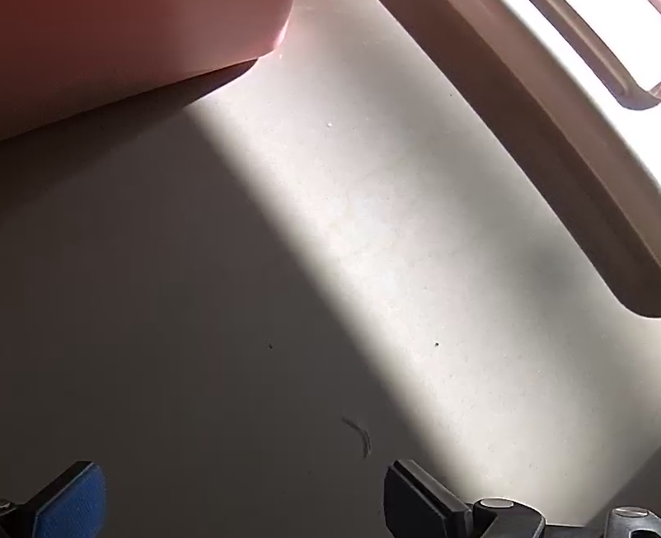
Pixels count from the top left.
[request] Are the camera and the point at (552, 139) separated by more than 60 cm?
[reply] No
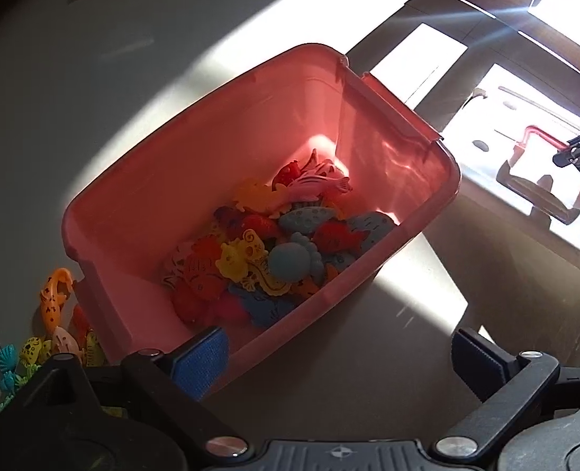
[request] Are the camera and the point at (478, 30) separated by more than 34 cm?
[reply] Yes
